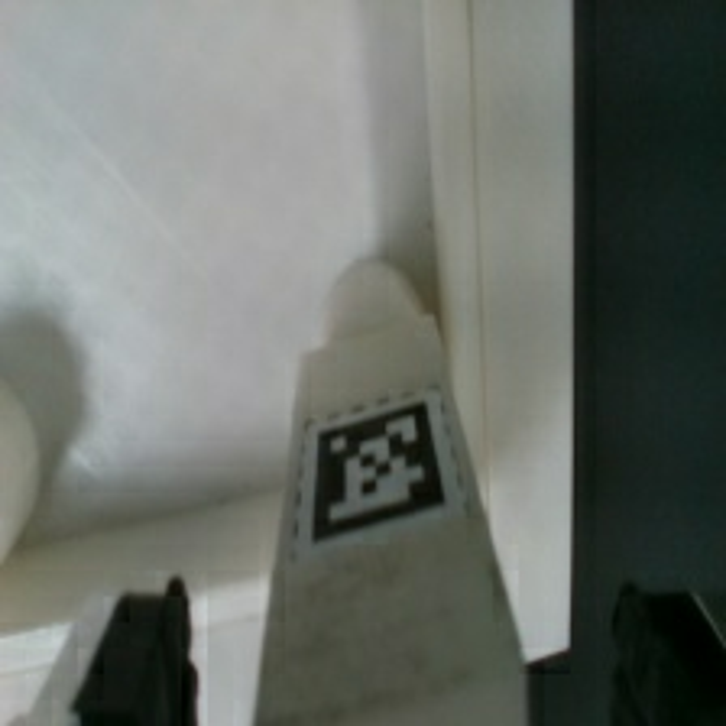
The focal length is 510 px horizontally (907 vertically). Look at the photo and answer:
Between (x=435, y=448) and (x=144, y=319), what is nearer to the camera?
(x=435, y=448)

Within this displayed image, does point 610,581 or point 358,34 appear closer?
point 358,34

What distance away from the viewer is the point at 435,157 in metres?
0.125

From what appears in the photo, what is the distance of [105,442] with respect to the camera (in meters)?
0.150

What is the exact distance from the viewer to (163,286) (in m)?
0.141

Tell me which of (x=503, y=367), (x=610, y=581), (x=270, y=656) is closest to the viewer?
(x=270, y=656)

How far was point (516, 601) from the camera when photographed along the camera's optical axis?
13.4 cm

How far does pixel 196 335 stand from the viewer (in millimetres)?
144

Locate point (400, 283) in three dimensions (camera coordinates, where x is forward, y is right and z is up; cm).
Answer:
(13.4, 0.8, 1.1)

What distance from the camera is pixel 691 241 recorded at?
0.144 meters

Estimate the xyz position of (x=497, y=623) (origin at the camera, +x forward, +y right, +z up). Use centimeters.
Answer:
(6.1, 1.5, -1.8)

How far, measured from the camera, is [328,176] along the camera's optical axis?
136 mm

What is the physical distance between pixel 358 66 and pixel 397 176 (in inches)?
0.74

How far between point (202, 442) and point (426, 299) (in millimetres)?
69

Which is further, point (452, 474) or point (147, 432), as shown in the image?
point (147, 432)

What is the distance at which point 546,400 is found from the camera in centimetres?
12.2

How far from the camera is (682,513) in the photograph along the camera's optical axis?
0.530 feet

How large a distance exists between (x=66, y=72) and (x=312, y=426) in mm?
86

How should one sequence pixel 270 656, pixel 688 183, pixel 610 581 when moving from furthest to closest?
pixel 610 581 > pixel 688 183 > pixel 270 656

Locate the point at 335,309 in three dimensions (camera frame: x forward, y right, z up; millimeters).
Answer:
(136, -9, 7)

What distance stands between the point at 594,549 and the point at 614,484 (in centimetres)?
1.4

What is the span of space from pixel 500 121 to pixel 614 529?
3.68 inches

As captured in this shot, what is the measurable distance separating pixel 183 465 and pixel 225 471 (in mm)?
12
